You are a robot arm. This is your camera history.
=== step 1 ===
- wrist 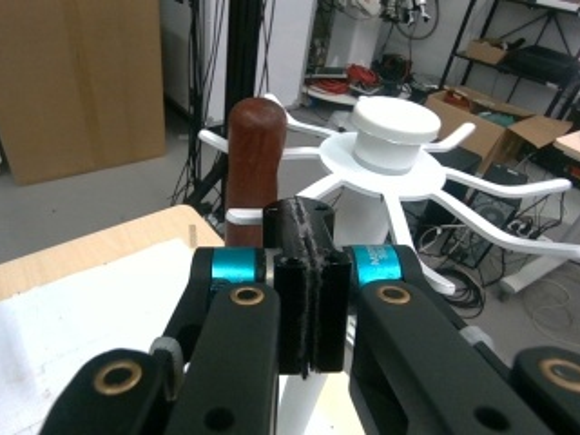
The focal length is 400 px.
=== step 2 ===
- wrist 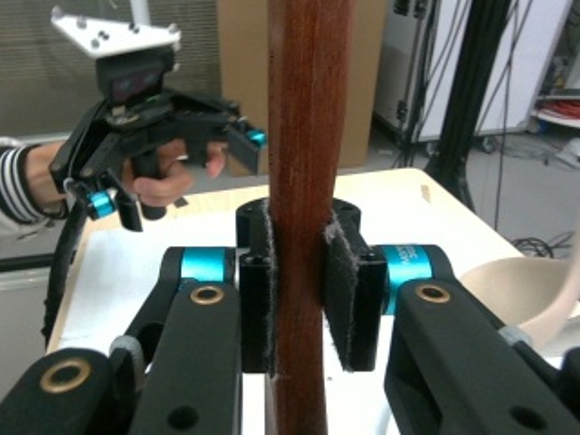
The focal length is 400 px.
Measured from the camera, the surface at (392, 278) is eight centimetres away.
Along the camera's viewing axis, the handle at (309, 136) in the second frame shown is eight centimetres out.
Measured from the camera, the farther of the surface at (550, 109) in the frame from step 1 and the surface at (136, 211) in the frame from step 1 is the surface at (550, 109) in the frame from step 1.
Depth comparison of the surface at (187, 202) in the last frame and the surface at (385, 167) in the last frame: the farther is the surface at (385, 167) in the last frame.
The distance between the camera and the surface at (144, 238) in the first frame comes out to sixty-eight centimetres.
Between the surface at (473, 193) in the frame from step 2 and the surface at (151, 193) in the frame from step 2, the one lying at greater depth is the surface at (473, 193) in the frame from step 2.
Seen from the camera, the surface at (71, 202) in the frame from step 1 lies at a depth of one hundred sixty-six centimetres.
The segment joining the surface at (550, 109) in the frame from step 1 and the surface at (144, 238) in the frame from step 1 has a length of two hundred forty-seven centimetres.
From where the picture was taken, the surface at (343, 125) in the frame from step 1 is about two hundred fifty-five centimetres away.
